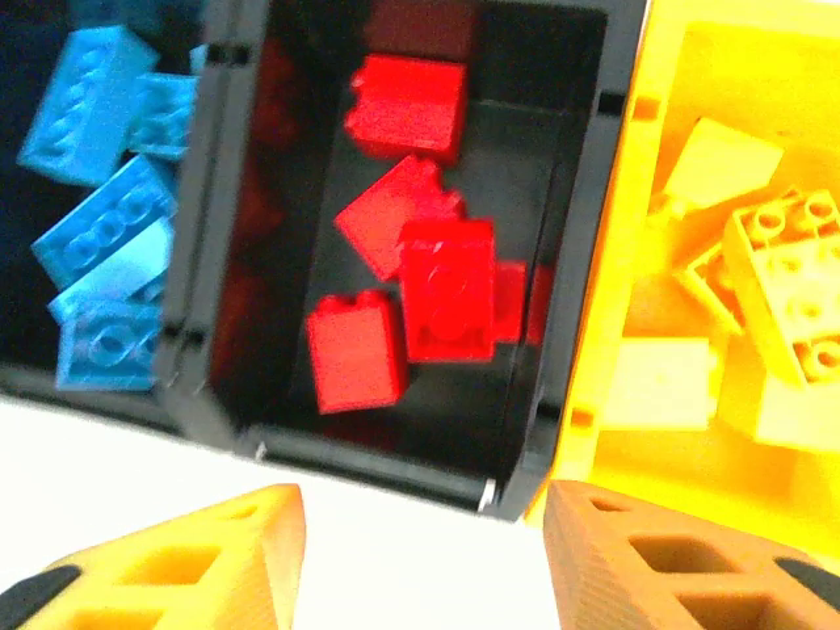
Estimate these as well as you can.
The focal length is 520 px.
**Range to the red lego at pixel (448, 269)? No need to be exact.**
approximately 18 cm

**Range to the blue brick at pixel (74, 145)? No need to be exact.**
approximately 21 cm

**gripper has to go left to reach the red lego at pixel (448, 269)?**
no

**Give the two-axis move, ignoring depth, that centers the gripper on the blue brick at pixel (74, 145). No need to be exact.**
left: 14 cm, then up: 4 cm

